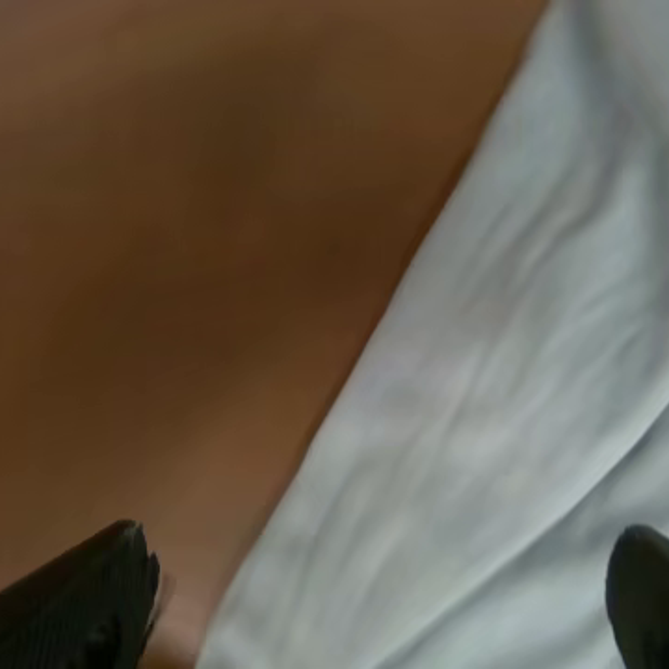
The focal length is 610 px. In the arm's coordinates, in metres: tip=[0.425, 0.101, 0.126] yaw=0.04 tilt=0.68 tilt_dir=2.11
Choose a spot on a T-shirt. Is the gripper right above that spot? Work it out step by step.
T-shirt: at (606, 318)
Spot straight below the gripper: (516, 482)
Offset right in the picture ≈ 0.033 m
Offset up in the picture ≈ 0.059 m
Picture right, in the arm's axes = (cos(yaw), sin(yaw)) = (cos(0.04), sin(0.04)) = (0.999, 0.040)
Picture up, in the arm's axes = (-sin(yaw), cos(yaw)) = (-0.040, 0.999)
Move = offset right · picture right + offset up · picture up = 0.033 · (0.999, 0.040) + 0.059 · (-0.040, 0.999) = (0.031, 0.060) m
New position = tip + move = (0.425, 0.101) + (0.031, 0.060) = (0.456, 0.161) m
Distance to move = √(0.031² + 0.060²) = 0.068 m
Lined up (within 0.02 m)? 0.068 ≥ 0.02, so no
